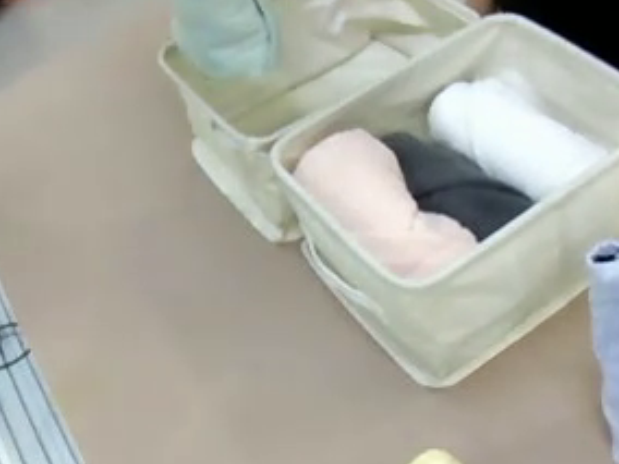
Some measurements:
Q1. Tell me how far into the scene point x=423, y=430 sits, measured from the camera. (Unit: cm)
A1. 61.8 cm.

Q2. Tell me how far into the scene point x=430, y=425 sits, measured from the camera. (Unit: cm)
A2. 61.9 cm.

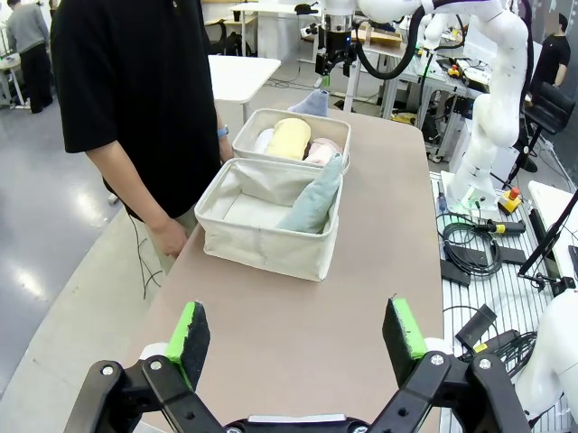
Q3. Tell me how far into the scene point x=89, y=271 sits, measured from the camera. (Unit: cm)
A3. 168.1 cm.

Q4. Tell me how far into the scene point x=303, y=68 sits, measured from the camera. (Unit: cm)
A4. 424.0 cm.

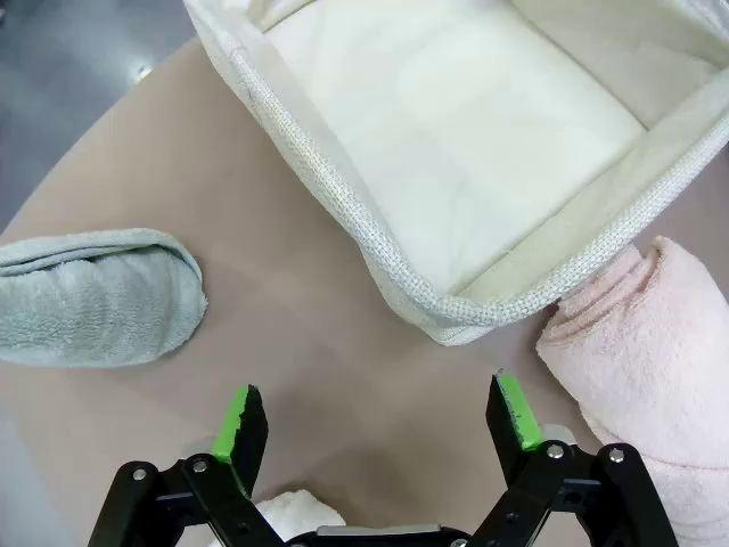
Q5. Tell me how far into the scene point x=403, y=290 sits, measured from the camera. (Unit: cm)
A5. 11.1 cm.

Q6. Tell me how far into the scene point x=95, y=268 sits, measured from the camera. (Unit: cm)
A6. 16.0 cm.

